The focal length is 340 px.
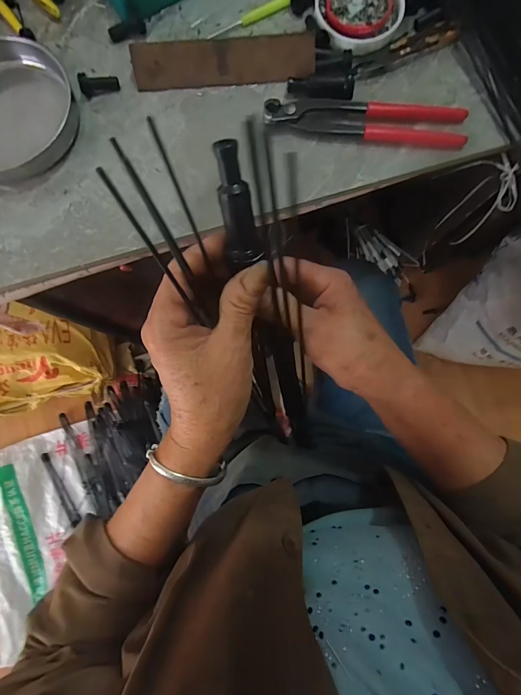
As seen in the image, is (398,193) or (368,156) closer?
(368,156)

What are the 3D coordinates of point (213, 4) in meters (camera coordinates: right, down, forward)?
(-0.051, -0.375, 0.372)

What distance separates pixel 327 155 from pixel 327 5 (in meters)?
0.17

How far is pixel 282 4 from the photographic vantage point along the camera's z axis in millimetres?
365

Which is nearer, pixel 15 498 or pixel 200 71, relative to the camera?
pixel 200 71

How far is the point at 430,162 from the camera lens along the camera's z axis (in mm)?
342

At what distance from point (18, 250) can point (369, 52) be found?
411mm

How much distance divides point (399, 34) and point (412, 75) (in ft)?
0.16

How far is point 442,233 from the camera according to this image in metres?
0.87

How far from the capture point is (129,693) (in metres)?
0.14

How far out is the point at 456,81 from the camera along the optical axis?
1.168 ft

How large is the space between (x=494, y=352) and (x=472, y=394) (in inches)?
9.25

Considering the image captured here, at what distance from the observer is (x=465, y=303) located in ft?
3.19

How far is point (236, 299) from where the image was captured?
20.1 centimetres

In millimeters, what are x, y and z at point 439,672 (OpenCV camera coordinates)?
(83, 150, 157)

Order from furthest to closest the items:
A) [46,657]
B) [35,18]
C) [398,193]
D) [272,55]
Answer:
1. [398,193]
2. [35,18]
3. [272,55]
4. [46,657]

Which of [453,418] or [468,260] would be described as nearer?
[453,418]

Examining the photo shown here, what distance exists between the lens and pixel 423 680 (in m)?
0.16

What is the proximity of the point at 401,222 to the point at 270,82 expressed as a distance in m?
0.80

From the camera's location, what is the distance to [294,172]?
340mm

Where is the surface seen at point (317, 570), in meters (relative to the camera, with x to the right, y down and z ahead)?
(0.038, 0.149, 0.226)

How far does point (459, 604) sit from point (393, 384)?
0.12 m

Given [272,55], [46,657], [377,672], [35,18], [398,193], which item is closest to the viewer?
[377,672]
